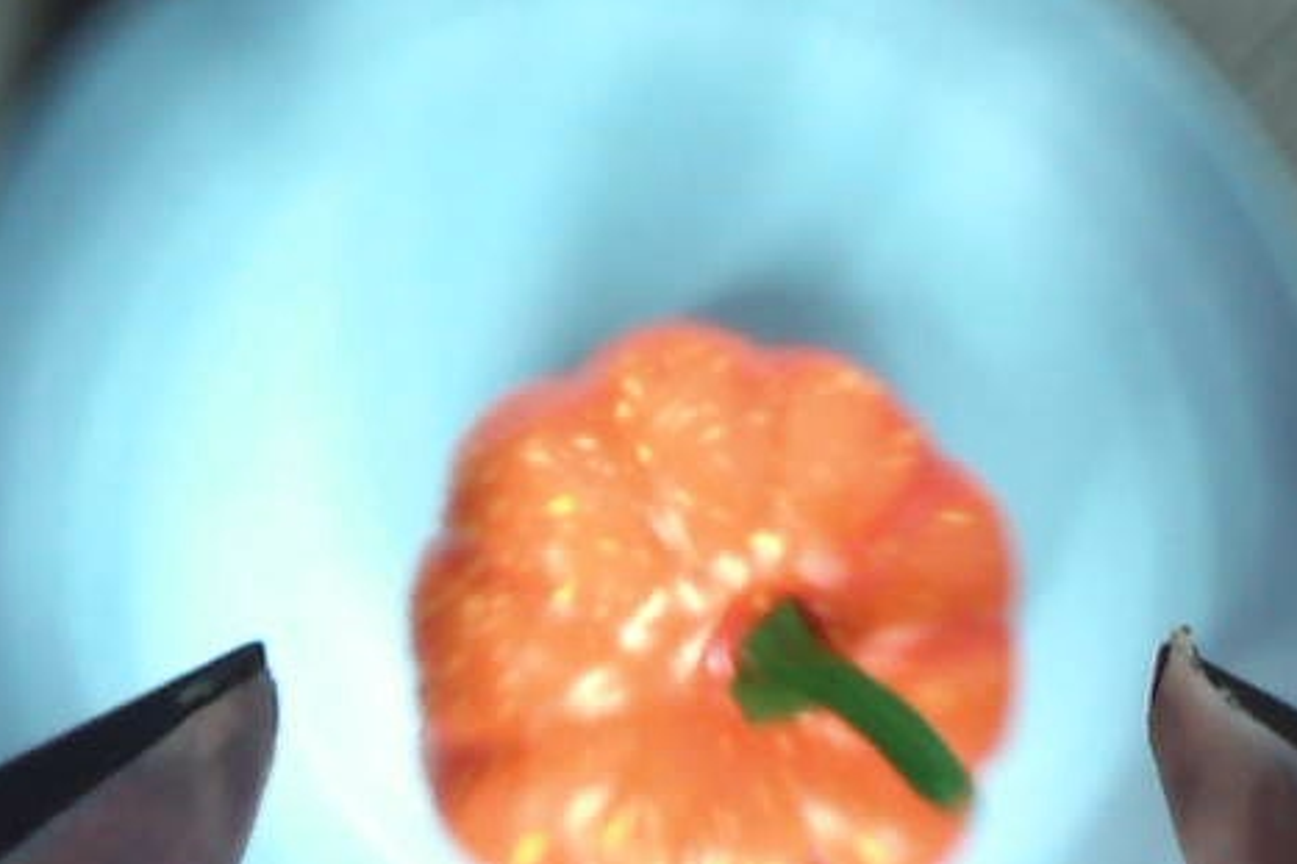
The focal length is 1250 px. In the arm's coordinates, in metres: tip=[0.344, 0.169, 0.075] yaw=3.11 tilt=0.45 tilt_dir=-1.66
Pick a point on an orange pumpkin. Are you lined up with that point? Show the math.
Orange pumpkin: at (681, 807)
Going straight down, the gripper lands at: (717, 673)
Error right in the image: about -0.004 m
Error up in the image: about -0.015 m
Image right, in the arm's axes = (cos(yaw), sin(yaw)) = (cos(3.11), sin(3.11)) = (-1.000, 0.032)
Image up, in the arm's axes = (-sin(yaw), cos(yaw)) = (-0.032, -1.000)
Move = error right * image right + error up * image up = -0.004 * (-1.000, 0.032) + (-0.015) * (-0.032, -1.000) = (0.004, 0.015) m
Goal = tip + move = (0.344, 0.169) + (0.004, 0.015) = (0.348, 0.184) m
Distance to move = sqrt(0.004^2 + 0.015^2) = 0.016 m
Lined up (within 0.02 m)? 0.016 < 0.02, so yes
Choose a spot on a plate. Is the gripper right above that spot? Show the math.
Plate: at (520, 84)
Going straight down, the gripper lands at: (717, 673)
Error right in the image: about -0.029 m
Error up in the image: about 0.082 m
Image right, in the arm's axes = (cos(yaw), sin(yaw)) = (cos(3.11), sin(3.11)) = (-1.000, 0.032)
Image up, in the arm's axes = (-sin(yaw), cos(yaw)) = (-0.032, -1.000)
Move = error right * image right + error up * image up = -0.029 * (-1.000, 0.032) + 0.082 * (-0.032, -1.000) = (0.026, -0.083) m
Goal = tip + move = (0.344, 0.169) + (0.026, -0.083) = (0.370, 0.086) m
Distance to move = sqrt(0.026^2 + (-0.083)^2) = 0.087 m
Lined up (within 0.02 m)? 0.087 >= 0.02, so no
